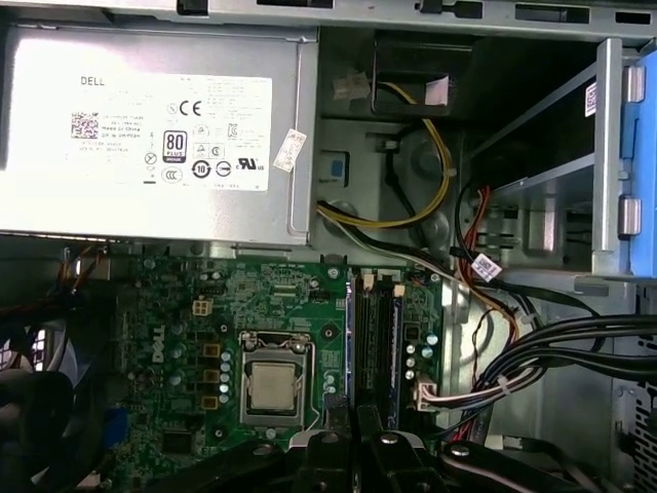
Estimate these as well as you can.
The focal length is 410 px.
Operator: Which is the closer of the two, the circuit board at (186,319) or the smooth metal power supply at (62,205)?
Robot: From the camera's viewpoint, the closer of the circuit board at (186,319) and the smooth metal power supply at (62,205) is the smooth metal power supply.
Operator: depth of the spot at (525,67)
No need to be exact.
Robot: The spot at (525,67) lies at roughly 176 mm from the camera.
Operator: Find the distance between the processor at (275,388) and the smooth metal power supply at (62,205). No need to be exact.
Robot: The distance separating the processor at (275,388) and the smooth metal power supply at (62,205) is roughly 187 mm.
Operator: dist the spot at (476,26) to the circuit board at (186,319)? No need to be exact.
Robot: Between the spot at (476,26) and the circuit board at (186,319), the distance is 244 mm.
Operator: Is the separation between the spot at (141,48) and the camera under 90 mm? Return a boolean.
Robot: false
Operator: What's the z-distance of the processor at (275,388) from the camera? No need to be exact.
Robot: The depth at the processor at (275,388) is 286 mm.
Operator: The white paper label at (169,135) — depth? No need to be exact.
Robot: From where the picture was taken, the white paper label at (169,135) is about 150 mm away.
